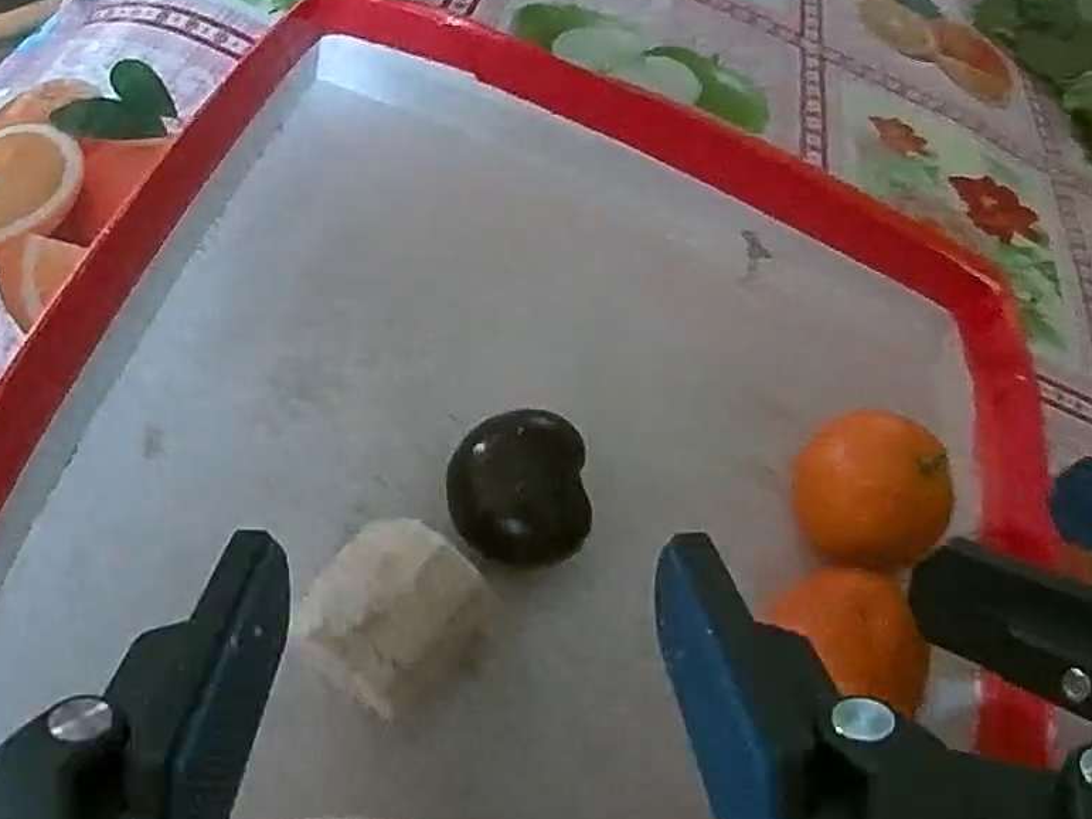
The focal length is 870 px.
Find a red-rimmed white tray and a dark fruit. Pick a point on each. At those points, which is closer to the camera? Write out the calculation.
Red-rimmed white tray: at (414, 227), depth ≈ 19.7 cm
Dark fruit: at (517, 476), depth ≈ 14.5 cm
Comparison: 14.5 < 19.7
Closer: dark fruit
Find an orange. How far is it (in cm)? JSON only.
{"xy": [871, 482], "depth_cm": 15.6}
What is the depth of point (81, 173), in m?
0.180
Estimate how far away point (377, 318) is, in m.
0.181
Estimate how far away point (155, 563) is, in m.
0.142
